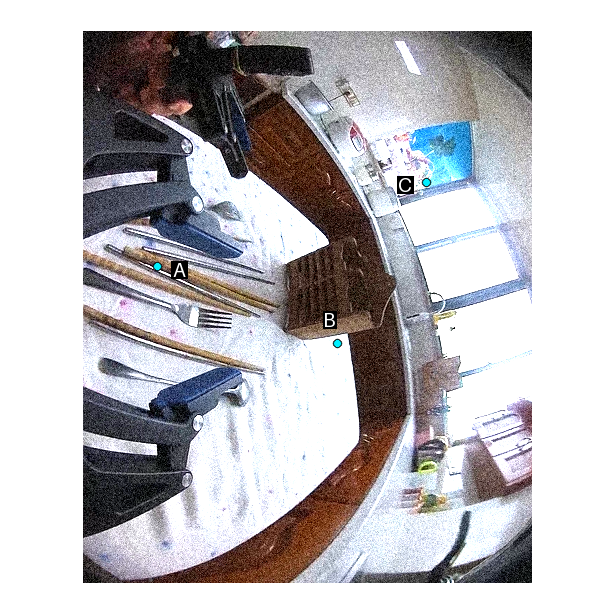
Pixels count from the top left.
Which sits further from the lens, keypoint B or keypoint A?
Keypoint B.
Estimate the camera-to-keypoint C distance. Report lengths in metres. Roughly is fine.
1.72 m.
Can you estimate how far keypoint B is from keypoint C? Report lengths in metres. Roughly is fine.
2.38 m.
